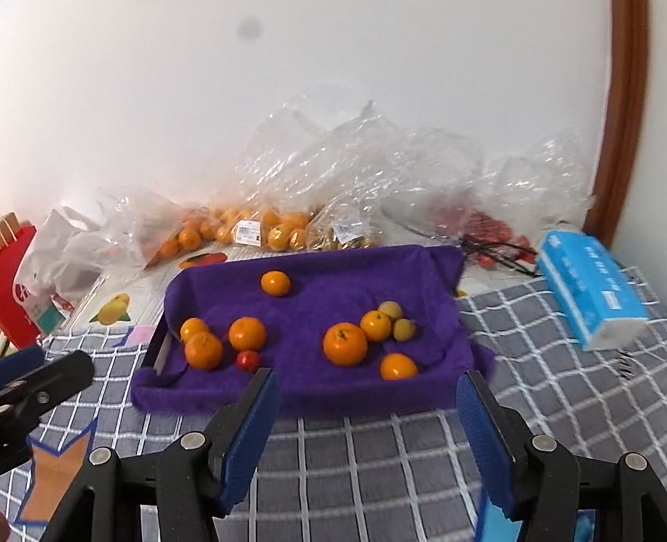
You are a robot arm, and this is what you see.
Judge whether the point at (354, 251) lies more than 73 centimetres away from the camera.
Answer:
No
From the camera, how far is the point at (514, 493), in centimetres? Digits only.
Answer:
5.4
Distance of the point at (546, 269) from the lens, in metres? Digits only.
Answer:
0.370
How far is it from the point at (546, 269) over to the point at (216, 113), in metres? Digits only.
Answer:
0.561
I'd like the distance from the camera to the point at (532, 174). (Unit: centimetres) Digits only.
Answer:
44.0
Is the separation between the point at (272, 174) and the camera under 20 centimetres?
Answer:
No
